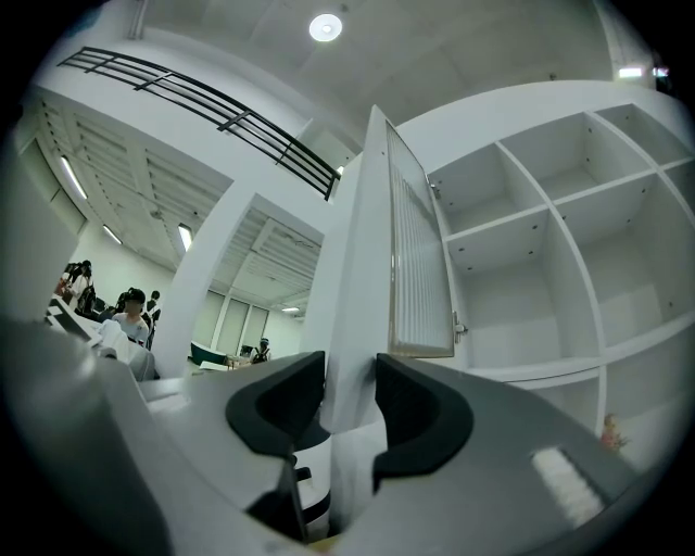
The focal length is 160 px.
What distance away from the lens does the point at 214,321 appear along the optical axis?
4.53 metres

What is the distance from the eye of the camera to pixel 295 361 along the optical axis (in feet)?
0.26

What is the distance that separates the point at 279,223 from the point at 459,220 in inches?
59.20

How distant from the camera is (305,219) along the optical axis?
1.49 metres

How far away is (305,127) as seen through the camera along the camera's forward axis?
2.42 m

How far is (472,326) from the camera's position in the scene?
43.5cm

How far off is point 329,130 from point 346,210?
2475mm

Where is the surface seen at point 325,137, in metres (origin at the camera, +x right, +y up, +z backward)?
(-0.515, 2.898, -2.823)

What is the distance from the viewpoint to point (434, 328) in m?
0.19

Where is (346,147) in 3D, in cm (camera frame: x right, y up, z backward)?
(-5.7, 261.5, -284.2)

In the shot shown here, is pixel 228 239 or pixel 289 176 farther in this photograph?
pixel 289 176

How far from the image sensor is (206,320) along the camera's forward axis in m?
4.36

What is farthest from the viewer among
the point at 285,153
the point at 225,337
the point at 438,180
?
the point at 225,337

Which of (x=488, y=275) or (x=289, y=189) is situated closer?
(x=488, y=275)

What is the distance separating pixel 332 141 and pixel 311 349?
384.0 cm

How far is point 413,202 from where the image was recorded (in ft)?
0.78

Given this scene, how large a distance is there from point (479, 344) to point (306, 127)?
391.4 cm
